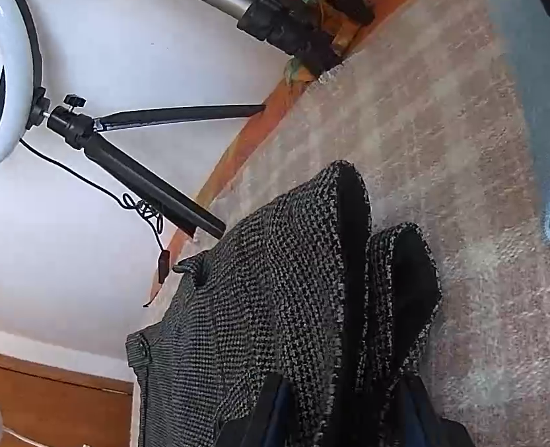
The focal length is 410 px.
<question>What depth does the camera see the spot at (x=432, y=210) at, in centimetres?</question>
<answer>13.8 centimetres</answer>
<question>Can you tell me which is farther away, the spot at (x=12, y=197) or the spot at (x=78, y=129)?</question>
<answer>the spot at (x=12, y=197)</answer>
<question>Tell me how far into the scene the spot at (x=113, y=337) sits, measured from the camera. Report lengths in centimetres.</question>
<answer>134.7 centimetres</answer>
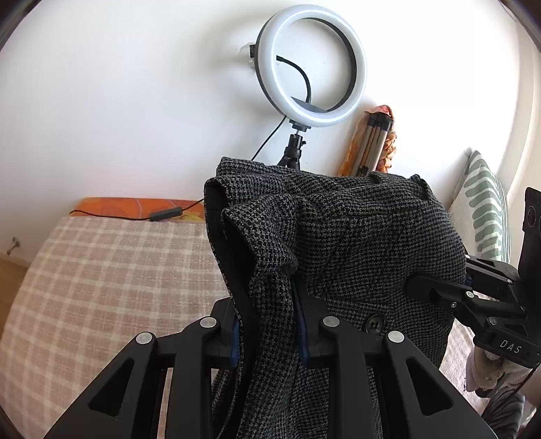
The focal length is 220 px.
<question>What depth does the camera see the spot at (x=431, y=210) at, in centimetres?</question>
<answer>12.1 centimetres</answer>
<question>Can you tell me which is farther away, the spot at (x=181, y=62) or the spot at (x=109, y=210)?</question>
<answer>the spot at (x=109, y=210)</answer>
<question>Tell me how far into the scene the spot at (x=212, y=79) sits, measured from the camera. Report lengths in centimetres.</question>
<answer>33.5 centimetres</answer>
